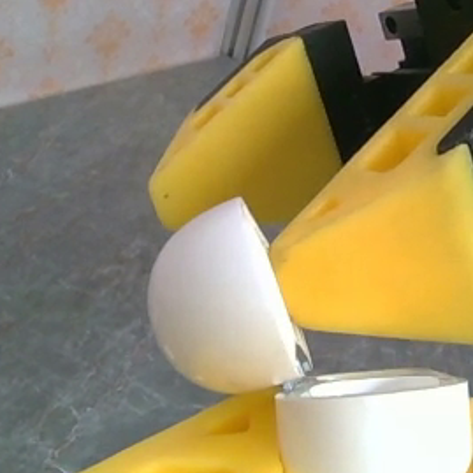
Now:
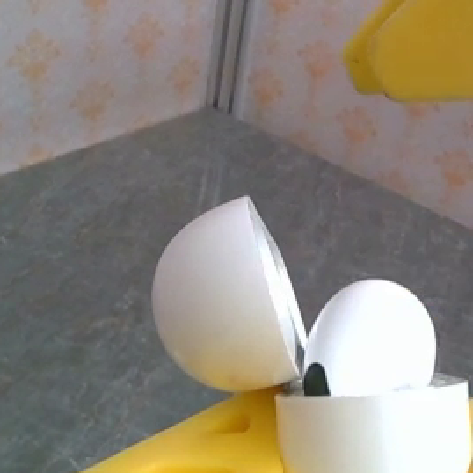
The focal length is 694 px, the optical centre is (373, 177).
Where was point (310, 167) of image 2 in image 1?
hidden
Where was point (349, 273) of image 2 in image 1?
hidden
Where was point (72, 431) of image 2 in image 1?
[74, 378]
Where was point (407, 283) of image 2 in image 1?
hidden
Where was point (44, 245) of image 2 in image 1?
[52, 183]
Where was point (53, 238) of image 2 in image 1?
[61, 176]
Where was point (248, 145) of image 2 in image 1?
hidden
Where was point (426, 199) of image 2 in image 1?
hidden
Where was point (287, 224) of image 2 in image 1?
hidden
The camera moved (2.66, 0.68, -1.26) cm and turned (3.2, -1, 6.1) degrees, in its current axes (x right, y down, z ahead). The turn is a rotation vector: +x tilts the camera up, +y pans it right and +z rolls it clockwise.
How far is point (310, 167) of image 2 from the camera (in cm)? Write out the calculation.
Match in image 1: hidden, so can't triangulate
Depth by eye ~ 80.9 cm
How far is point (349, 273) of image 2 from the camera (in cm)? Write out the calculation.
Match in image 1: hidden, so can't triangulate
Depth by eye ~ 64.2 cm
